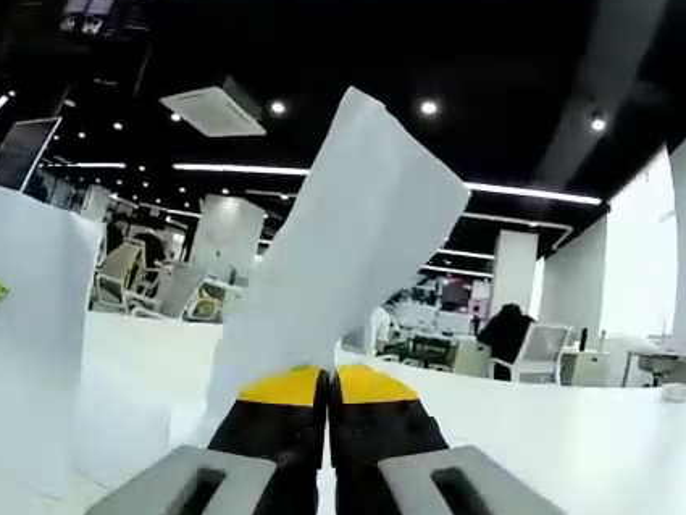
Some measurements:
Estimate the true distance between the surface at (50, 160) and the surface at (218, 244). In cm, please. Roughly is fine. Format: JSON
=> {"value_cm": 377}
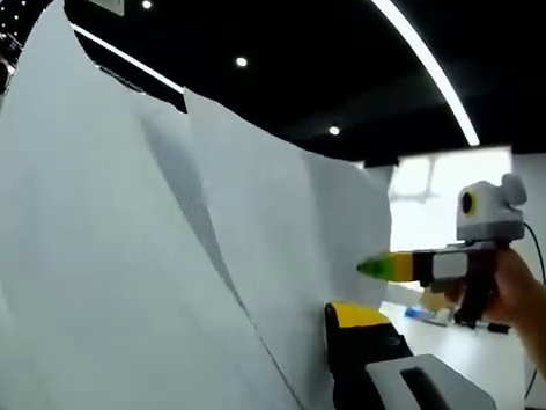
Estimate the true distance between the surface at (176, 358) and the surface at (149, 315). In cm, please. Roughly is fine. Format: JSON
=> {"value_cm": 2}
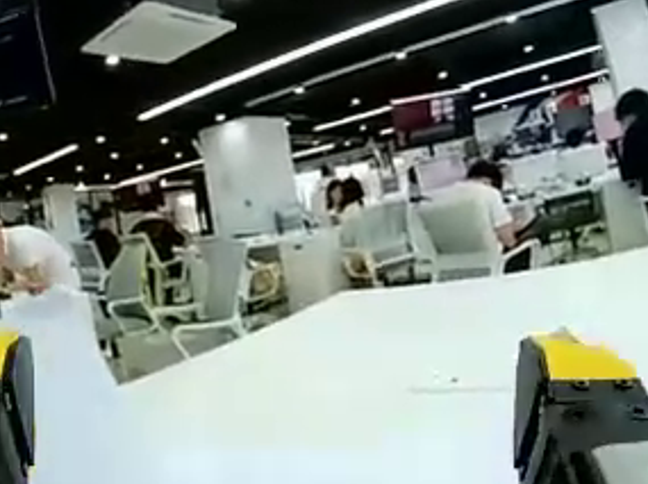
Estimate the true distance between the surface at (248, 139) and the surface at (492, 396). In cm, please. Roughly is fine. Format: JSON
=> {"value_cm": 523}
